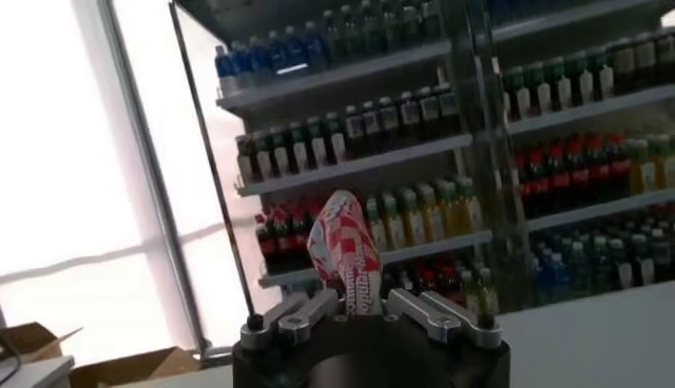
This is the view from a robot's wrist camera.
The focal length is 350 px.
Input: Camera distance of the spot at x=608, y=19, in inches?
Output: 52 in.
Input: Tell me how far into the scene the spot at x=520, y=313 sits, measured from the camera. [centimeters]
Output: Depth: 57 cm.
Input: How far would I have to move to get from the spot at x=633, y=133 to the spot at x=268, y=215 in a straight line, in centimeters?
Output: 151 cm
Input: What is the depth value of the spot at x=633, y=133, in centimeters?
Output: I'd say 140 cm.
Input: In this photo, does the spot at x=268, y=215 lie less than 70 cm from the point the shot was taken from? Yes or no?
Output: No.
